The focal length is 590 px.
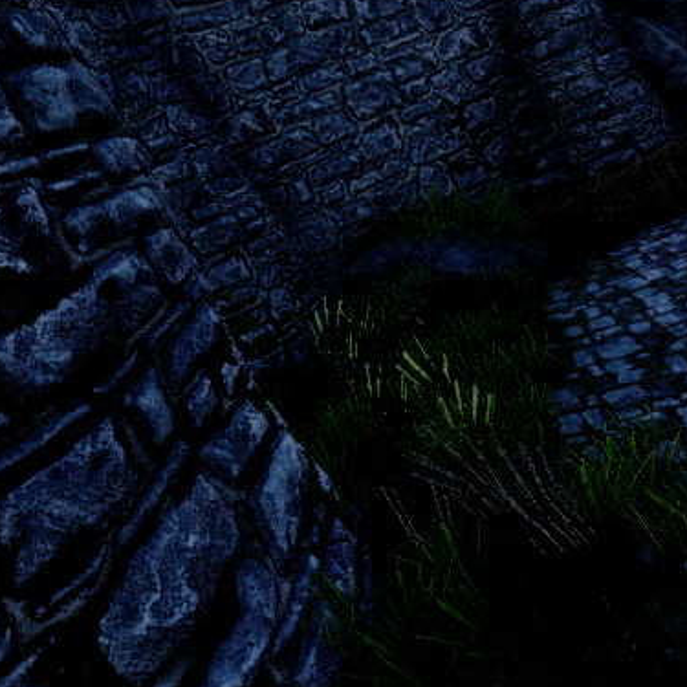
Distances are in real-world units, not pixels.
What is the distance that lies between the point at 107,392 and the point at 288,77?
9.14 metres

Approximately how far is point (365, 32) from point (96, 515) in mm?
10675

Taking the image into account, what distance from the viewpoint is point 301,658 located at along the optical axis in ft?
12.1

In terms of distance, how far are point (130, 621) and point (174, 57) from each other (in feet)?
31.1

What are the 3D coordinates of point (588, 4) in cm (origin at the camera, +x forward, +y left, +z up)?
(1149, -481, 674)

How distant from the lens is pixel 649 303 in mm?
7304

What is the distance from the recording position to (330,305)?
453 inches

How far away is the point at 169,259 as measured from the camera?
3.96 meters

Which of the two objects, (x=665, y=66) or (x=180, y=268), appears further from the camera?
(x=665, y=66)

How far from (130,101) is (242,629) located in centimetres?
832

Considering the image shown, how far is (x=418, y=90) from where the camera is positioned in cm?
1146

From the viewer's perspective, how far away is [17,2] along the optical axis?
3.26 meters

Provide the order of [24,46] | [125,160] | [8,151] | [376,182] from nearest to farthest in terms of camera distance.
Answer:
1. [8,151]
2. [24,46]
3. [125,160]
4. [376,182]

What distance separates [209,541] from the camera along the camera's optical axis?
354cm

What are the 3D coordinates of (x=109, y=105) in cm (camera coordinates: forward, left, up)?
(379, 164, 167)

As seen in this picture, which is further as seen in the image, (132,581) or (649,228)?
(649,228)

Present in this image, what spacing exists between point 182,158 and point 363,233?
13.0 feet

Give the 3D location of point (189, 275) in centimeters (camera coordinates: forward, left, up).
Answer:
(429, 117, 52)

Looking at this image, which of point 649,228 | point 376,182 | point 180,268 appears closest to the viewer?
point 180,268

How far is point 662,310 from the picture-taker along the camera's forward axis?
276 inches

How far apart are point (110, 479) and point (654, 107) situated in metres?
12.5

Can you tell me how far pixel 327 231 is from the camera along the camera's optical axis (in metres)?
11.2

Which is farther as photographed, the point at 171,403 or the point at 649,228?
the point at 649,228
